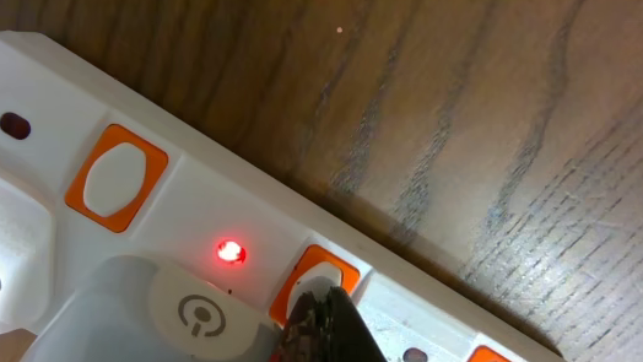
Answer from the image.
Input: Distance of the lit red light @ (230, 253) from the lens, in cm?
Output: 9.6
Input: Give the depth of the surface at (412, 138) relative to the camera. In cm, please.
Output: 11.0
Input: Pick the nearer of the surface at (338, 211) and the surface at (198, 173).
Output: surface at (198, 173)
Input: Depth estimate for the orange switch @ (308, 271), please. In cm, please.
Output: 9.9
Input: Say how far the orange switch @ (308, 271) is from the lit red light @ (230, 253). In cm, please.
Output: 2.0
